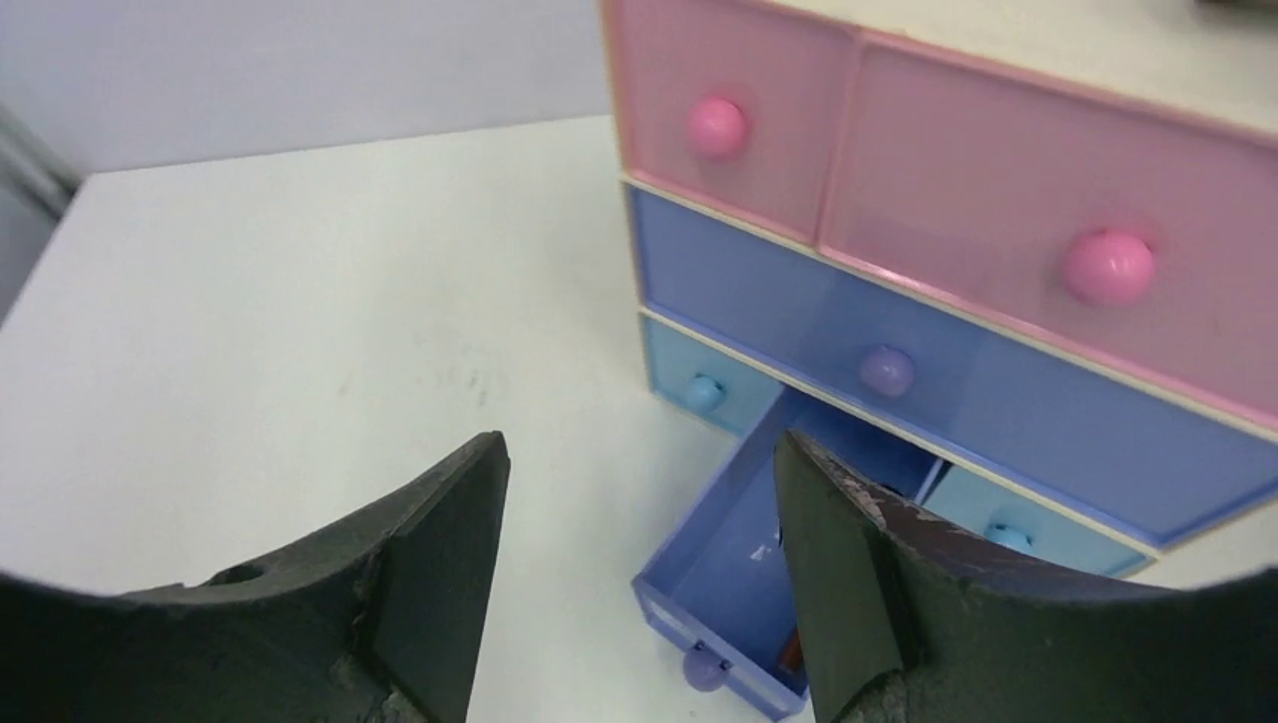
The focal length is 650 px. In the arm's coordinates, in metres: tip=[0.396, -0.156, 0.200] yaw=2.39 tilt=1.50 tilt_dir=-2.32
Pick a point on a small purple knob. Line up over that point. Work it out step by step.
Small purple knob: pixel (703, 663)
Where the gripper would land: (665, 598)
Error right in the image ≈ 0.013 m
Error up in the image ≈ -0.020 m
Image right, in the arm's axes = (cos(yaw), sin(yaw)) = (cos(2.39), sin(2.39)) = (-0.731, 0.683)
Image up, in the arm's axes = (-sin(yaw), cos(yaw)) = (-0.683, -0.731)
Move = error right · image right + error up · image up = 0.013 · (-0.731, 0.683) + (-0.020) · (-0.683, -0.731) = (0.004, 0.023) m
New position = tip + move = (0.396, -0.156) + (0.004, 0.023) = (0.400, -0.133) m
Length of the move = √(0.004² + 0.023²) = 0.023 m
Lined up already (within 0.02 m)? 0.023 ≥ 0.02, so no
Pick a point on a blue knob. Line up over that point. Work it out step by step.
Blue knob: pixel (703, 395)
Where the gripper would land: (665, 598)
Error right in the image ≈ 0.020 m
Error up in the image ≈ 0.106 m
Image right, in the arm's axes = (cos(yaw), sin(yaw)) = (cos(2.39), sin(2.39)) = (-0.731, 0.683)
Image up, in the arm's axes = (-sin(yaw), cos(yaw)) = (-0.683, -0.731)
Move = error right · image right + error up · image up = 0.020 · (-0.731, 0.683) + 0.106 · (-0.683, -0.731) = (-0.087, -0.064) m
New position = tip + move = (0.396, -0.156) + (-0.087, -0.064) = (0.309, -0.220) m
Length of the move = √((-0.087)² + (-0.064)²) = 0.108 m
Lined up already (within 0.02 m)? 0.108 ≥ 0.02, so no
